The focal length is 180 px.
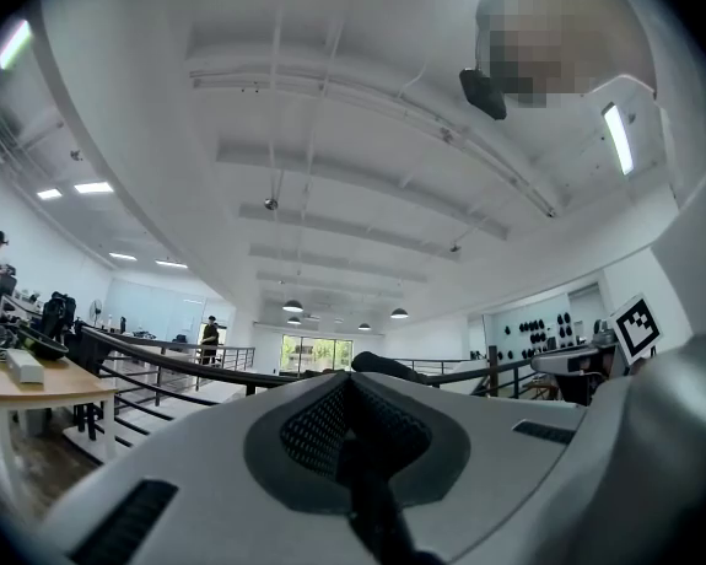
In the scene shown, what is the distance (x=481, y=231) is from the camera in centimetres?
349.1

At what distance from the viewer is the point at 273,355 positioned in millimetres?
6028

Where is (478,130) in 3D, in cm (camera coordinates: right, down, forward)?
(142.0, -169.9, 152.5)

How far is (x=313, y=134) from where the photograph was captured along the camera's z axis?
6.165 ft

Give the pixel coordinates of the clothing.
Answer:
(381, 366)

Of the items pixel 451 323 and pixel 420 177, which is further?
pixel 451 323

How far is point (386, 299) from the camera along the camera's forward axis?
6.830 metres

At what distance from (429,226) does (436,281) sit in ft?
8.494

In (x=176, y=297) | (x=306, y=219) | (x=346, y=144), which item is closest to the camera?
(x=346, y=144)

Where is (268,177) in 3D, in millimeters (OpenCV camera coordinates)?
(-1341, -1690, 2583)

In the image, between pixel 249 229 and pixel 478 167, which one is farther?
pixel 249 229

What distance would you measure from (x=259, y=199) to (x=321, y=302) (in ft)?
14.867

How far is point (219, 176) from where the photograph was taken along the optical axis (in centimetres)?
236.7

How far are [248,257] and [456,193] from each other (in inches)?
202.37

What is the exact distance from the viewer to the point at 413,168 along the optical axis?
92.40 inches

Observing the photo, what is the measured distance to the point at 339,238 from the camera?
168.69 inches

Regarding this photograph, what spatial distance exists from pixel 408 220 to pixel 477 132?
2.132 metres

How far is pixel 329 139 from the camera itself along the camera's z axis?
203.5cm
